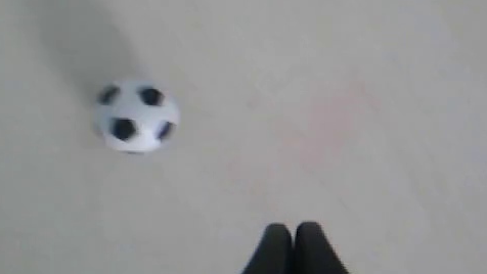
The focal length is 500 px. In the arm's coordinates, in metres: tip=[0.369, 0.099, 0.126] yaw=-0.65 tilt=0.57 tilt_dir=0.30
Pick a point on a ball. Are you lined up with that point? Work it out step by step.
Ball: at (137, 112)
Going straight down, the gripper lands at: (194, 214)
Gap right in the image ≈ -0.031 m
Gap up in the image ≈ 0.044 m
Image right, in the arm's axes = (cos(yaw), sin(yaw)) = (cos(-0.65), sin(-0.65)) = (0.796, -0.605)
Image up, in the arm's axes = (-sin(yaw), cos(yaw)) = (0.605, 0.796)
Move = gap right × image right + gap up × image up = -0.031 × (0.796, -0.605) + 0.044 × (0.605, 0.796) = (0.002, 0.054) m
Goal = tip + move = (0.369, 0.099) + (0.002, 0.054) = (0.371, 0.153) m
Length of the move = √(0.002² + 0.054²) = 0.054 m
Lined up (within 0.02 m)? 0.054 ≥ 0.02, so no
